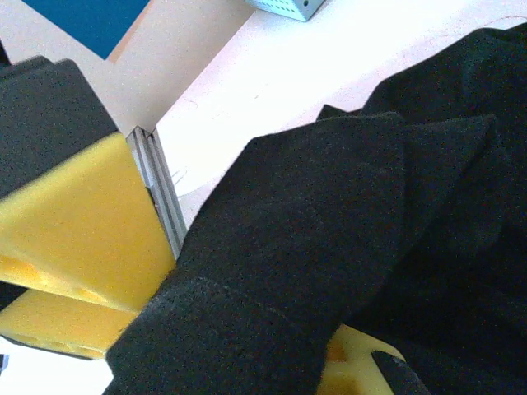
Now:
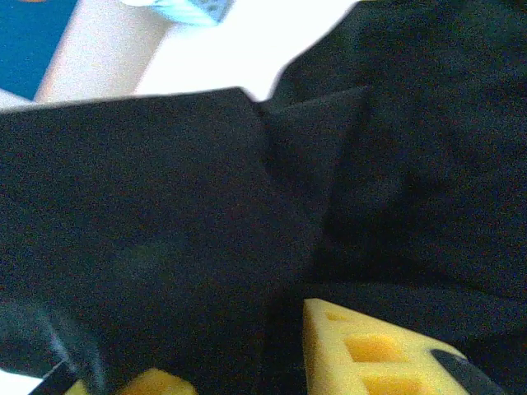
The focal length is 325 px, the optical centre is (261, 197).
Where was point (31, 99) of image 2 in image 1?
[104, 59]
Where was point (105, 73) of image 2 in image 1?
[178, 49]
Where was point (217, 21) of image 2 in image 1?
[308, 18]
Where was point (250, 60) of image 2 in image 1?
[338, 65]
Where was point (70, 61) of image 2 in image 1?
[148, 31]
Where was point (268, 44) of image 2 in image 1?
[361, 52]
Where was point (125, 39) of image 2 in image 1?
[205, 18]
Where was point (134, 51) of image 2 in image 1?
[210, 32]
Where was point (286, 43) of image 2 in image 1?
[383, 54]
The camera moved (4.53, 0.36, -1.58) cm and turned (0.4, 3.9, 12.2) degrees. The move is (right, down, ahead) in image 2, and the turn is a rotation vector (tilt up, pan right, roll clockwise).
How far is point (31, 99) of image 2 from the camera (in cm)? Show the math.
Same point in image 1: (104, 59)
Lens distortion: small
Without the rotation = (104, 59) rotated by (-0.4, -3.9, -12.2) degrees = (50, 96)
Shift in x = 50 - 31 = 19 px
Pixels from centre = 50 - 261 = -211 px
Depth = (focal length * move right - pixels from centre * move ahead) / shift = (325 * 4.53 - (-211) * (-1.58)) / 19 = (1472.25 - 333.38) / 19 = 1138.87 / 19 = 59.9 cm
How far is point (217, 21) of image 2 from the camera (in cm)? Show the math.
Same point in image 1: (308, 18)
Lens distortion: small
Without the rotation = (308, 18) rotated by (-0.4, -3.9, -12.2) degrees = (247, 18)
Shift in x = 247 - 217 = 30 px
Pixels from centre = 247 - 261 = -14 px
Depth = (focal length * move right - pixels from centre * move ahead) / shift = (325 * 4.53 - (-14) * (-1.58)) / 30 = (1472.25 - 22.12) / 30 = 1450.13 / 30 = 48.3 cm
